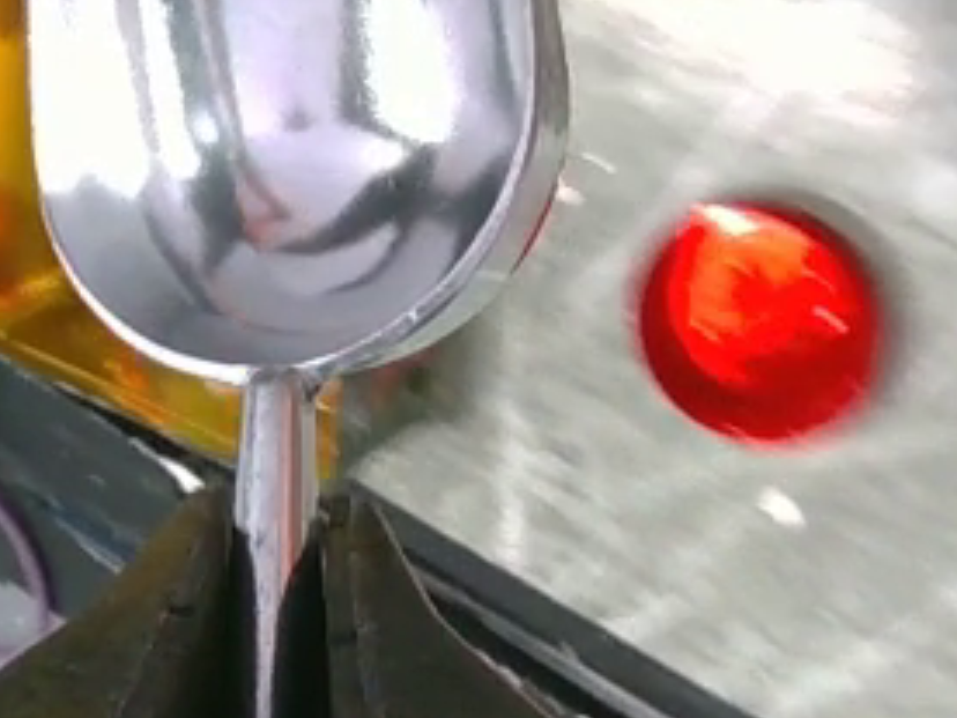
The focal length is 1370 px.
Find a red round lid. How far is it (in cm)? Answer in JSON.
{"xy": [761, 300], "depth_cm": 35.2}
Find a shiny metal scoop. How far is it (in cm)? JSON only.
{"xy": [296, 46], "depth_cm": 13.6}
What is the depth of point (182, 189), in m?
0.140
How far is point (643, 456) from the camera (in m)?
0.399
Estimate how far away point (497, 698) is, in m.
0.090
